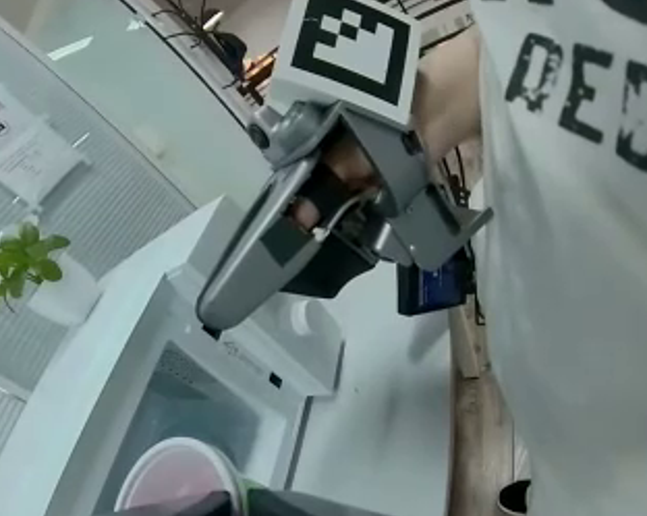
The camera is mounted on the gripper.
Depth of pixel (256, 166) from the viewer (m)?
2.24

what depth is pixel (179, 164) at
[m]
1.58

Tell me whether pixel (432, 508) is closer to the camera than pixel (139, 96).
Yes

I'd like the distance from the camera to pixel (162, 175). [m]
1.35

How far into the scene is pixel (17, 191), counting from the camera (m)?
0.74

